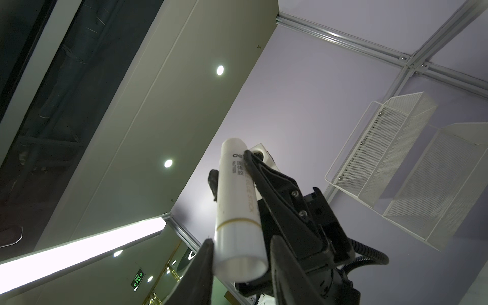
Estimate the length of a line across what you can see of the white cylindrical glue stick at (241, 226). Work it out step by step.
Actual size ≈ 8.5 cm
Edge pixels: (240, 282), (244, 143)
Size in pixels = √((244 − 240)² + (282 − 143)²) = 139 px
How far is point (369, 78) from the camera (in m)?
0.645
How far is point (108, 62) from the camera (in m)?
1.525
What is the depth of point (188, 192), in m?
0.839
